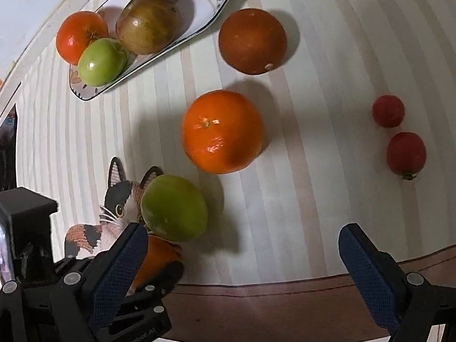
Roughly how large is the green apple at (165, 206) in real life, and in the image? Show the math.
Actual span ≈ 5.6 cm
Opposite edges: (141, 200), (208, 217)
Apparent span = √((208 - 141)² + (217 - 200)²) = 69 px
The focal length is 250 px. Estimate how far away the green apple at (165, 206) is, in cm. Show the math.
Distance = focal length × actual span / apparent span = 250 × 5.6 / 69 = 20.3 cm
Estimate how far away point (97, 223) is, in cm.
28.4
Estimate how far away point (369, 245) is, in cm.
8.5
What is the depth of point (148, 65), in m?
0.26
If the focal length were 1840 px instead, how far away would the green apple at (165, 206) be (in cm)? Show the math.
Distance = focal length × actual span / apparent span = 1840 × 5.6 / 69 = 149.3 cm
